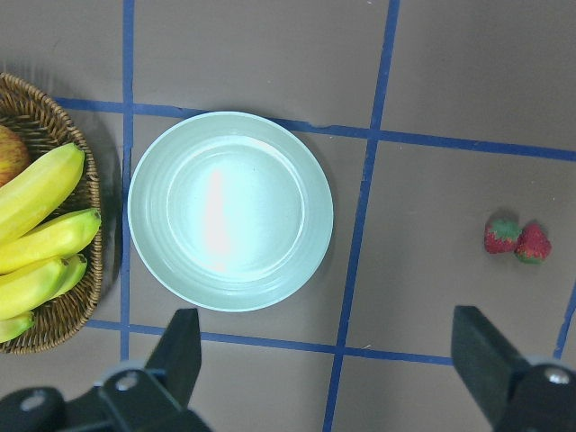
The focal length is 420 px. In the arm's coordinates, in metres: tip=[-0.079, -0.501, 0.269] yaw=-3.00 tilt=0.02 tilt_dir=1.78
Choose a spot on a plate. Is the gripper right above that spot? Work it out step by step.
Plate: at (230, 213)
Spot straight below the gripper: (312, 195)
Offset right in the image ~ -0.082 m
Offset up in the image ~ -0.019 m
Image right, in the arm's axes = (cos(yaw), sin(yaw)) = (cos(-3.00), sin(-3.00)) = (-0.990, -0.141)
Image up, in the arm's axes = (-sin(yaw), cos(yaw)) = (0.141, -0.990)
Move = offset right * image right + offset up * image up = -0.082 * (-0.990, -0.141) + (-0.019) * (0.141, -0.990) = (0.079, 0.030) m
Target = tip + move = (-0.079, -0.501) + (0.079, 0.030) = (0.000, -0.471) m
Length of the move = sqrt(0.079**2 + 0.030**2) = 0.085 m
Lined up (within 0.02 m)? 0.085 >= 0.02, so no
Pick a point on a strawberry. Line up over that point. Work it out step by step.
Strawberry: at (500, 233)
Spot straight below the gripper: (312, 195)
Offset right in the image ~ 0.179 m
Offset up in the image ~ -0.039 m
Image right, in the arm's axes = (cos(yaw), sin(yaw)) = (cos(-3.00), sin(-3.00)) = (-0.990, -0.141)
Image up, in the arm's axes = (-sin(yaw), cos(yaw)) = (0.141, -0.990)
Move = offset right * image right + offset up * image up = 0.179 * (-0.990, -0.141) + (-0.039) * (0.141, -0.990) = (-0.183, 0.013) m
Target = tip + move = (-0.079, -0.501) + (-0.183, 0.013) = (-0.262, -0.488) m
Length of the move = sqrt((-0.183)**2 + 0.013**2) = 0.183 m
Lined up to begin with (within 0.02 m)? 0.183 >= 0.02, so no
